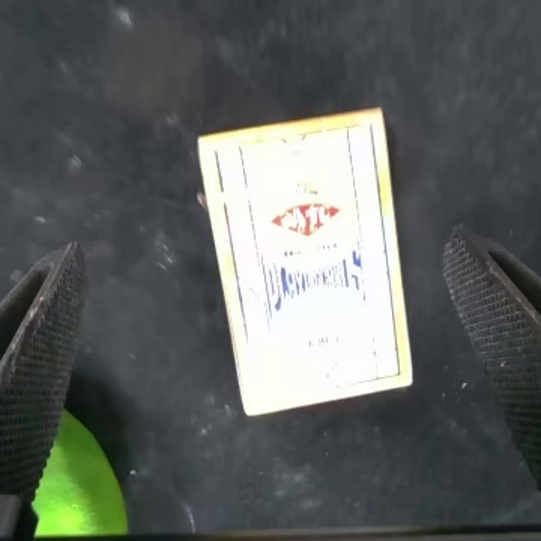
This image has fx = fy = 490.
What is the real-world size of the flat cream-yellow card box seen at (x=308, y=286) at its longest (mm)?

Roughly 98mm.

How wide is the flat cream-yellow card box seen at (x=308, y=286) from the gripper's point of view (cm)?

That'd be about 6.2cm.

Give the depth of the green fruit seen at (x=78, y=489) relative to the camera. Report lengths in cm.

Roughly 14.5cm.

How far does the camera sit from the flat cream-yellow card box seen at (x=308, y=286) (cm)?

16.7cm, roughly.

